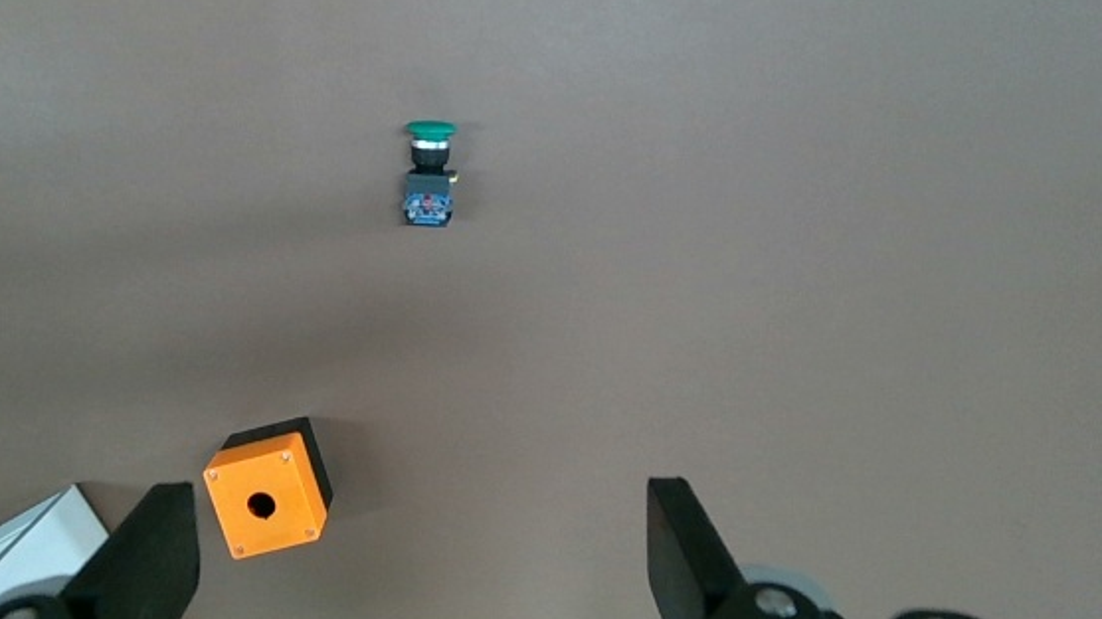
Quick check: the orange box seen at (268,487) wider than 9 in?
No.
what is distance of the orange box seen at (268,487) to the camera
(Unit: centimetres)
59 cm.
